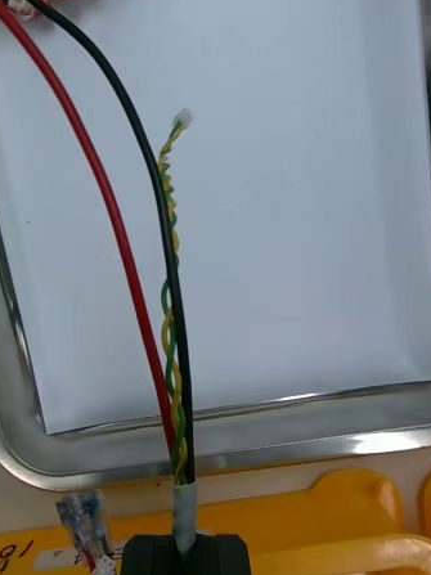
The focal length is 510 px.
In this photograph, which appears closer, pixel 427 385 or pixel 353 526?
pixel 353 526

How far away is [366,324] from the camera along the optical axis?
258 mm

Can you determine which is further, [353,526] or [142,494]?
[142,494]

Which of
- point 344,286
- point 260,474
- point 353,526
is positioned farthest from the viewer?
point 260,474

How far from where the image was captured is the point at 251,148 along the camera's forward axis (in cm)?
24.2

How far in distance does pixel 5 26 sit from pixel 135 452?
213mm

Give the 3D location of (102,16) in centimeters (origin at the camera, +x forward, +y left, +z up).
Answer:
(23.2, 5.2, 12.4)

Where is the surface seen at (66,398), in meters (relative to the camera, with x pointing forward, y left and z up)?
(0.267, 0.080, -0.059)

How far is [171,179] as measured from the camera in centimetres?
24.5

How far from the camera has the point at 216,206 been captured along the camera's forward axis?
248 millimetres

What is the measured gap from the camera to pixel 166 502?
283mm

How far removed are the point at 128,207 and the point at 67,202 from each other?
0.03 m

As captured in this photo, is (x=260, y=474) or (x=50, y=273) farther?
(x=260, y=474)

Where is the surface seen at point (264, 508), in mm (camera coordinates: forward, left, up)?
(266, -26, -117)

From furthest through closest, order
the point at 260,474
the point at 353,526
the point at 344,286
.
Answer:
1. the point at 260,474
2. the point at 344,286
3. the point at 353,526

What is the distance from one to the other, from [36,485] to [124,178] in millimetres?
159

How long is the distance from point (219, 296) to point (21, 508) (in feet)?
0.56

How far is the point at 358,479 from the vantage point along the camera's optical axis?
272mm

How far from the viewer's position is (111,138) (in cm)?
24.2

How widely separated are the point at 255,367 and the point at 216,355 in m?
0.02

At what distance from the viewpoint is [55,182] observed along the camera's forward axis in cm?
24.6

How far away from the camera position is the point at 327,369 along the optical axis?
262 mm
